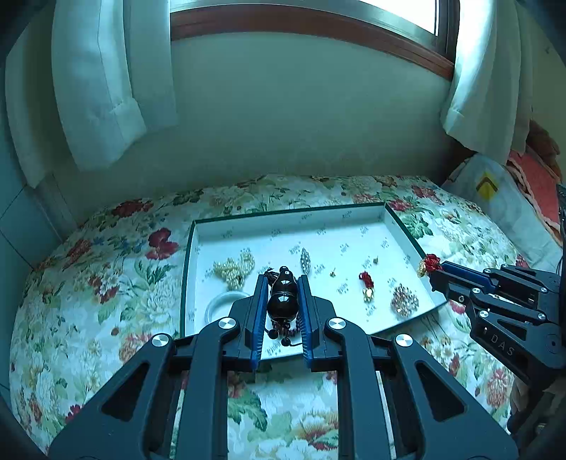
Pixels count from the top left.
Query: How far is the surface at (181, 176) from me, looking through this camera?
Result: 48.4 cm
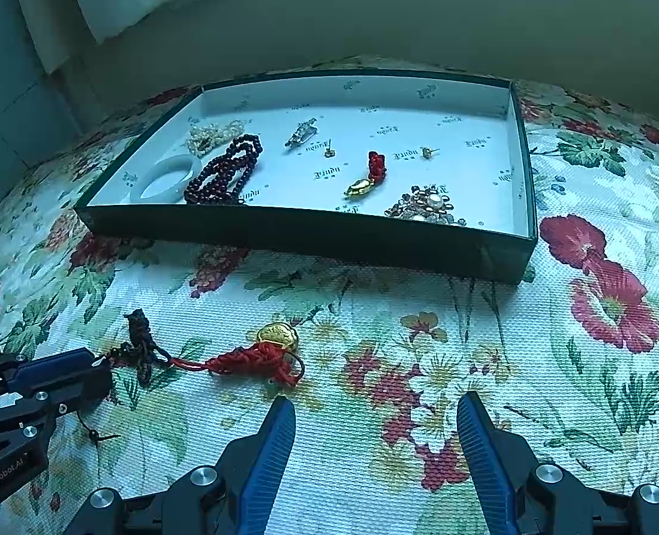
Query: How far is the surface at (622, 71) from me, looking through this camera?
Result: 37.3 cm
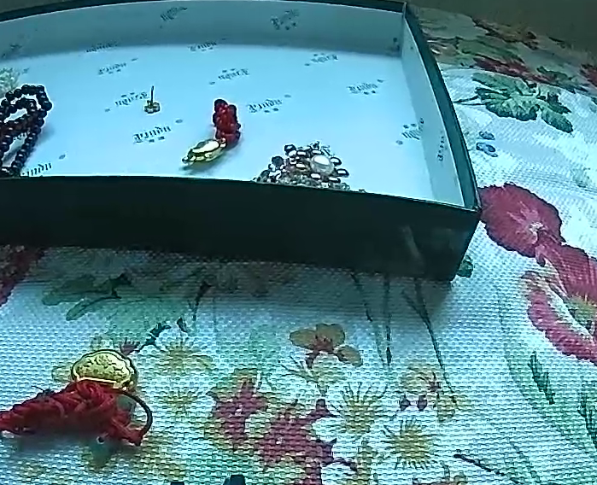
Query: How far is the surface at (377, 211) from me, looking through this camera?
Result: 16.8 cm
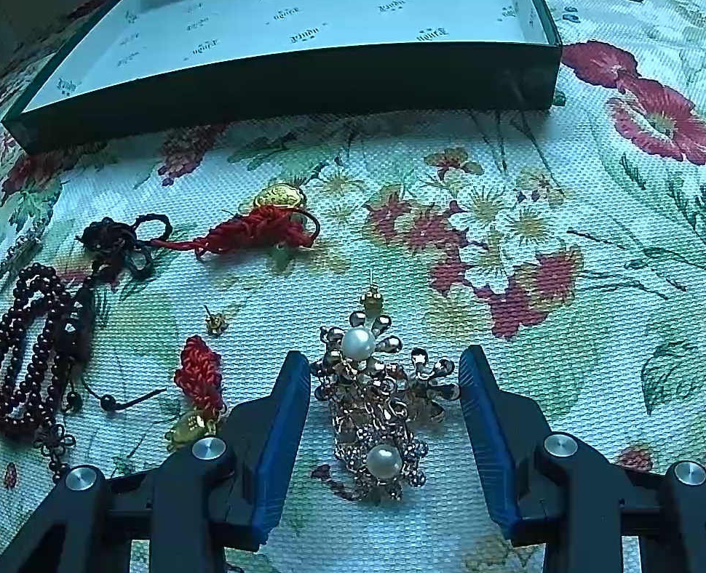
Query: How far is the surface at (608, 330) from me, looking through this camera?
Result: 12.7 cm
